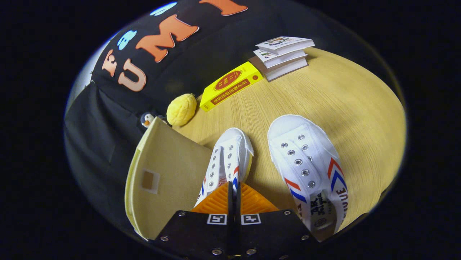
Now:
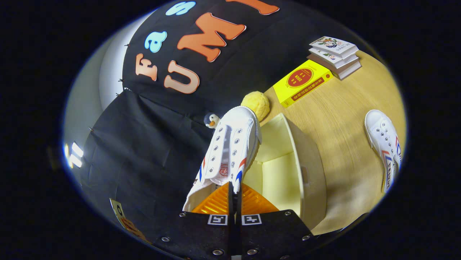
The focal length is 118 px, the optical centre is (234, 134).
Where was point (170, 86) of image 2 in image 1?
[122, 83]
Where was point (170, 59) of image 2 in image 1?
[127, 57]
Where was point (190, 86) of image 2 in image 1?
[138, 85]
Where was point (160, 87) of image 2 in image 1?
[115, 83]
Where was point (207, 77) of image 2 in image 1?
[153, 77]
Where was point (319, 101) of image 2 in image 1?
[235, 105]
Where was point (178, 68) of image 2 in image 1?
[130, 66]
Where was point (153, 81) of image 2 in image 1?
[110, 77]
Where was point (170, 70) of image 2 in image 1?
[124, 67]
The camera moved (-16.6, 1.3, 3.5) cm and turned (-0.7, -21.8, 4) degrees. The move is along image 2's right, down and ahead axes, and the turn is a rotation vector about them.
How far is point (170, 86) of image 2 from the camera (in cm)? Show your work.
In image 1: (122, 83)
Lens distortion: too large to triangulate
Depth ≈ 84.3 cm
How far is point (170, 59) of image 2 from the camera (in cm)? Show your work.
In image 1: (127, 57)
Lens distortion: too large to triangulate
Depth ≈ 59.4 cm
